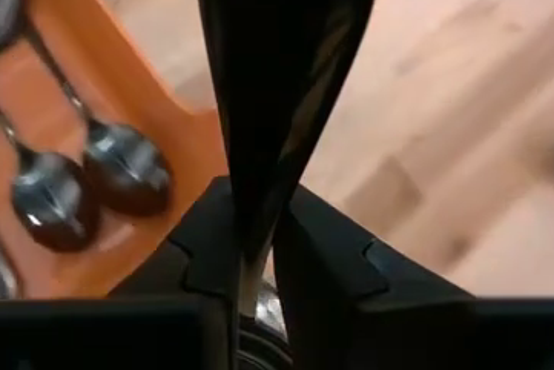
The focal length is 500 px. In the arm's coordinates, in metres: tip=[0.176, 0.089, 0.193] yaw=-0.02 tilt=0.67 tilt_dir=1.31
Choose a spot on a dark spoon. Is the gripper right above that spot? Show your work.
Dark spoon: at (281, 63)
Spot straight below the gripper: (256, 200)
Offset right in the image ≈ -0.009 m (as if seen from straight overhead; perspective puts the point's pixel right of the landing spot)
Offset up in the image ≈ 0.012 m
Image right, in the arm's axes = (cos(yaw), sin(yaw)) = (cos(-0.02), sin(-0.02)) = (1.000, -0.020)
Image up, in the arm's axes = (-sin(yaw), cos(yaw)) = (0.020, 1.000)
Move = offset right × image right + offset up × image up = -0.009 × (1.000, -0.020) + 0.012 × (0.020, 1.000) = (-0.009, 0.012) m
Target = tip + move = (0.176, 0.089) + (-0.009, 0.012) = (0.167, 0.101) m
Distance to move = √((-0.009)² + 0.012²) = 0.015 m
Lined up (within 0.02 m)? 0.015 < 0.02, so yes
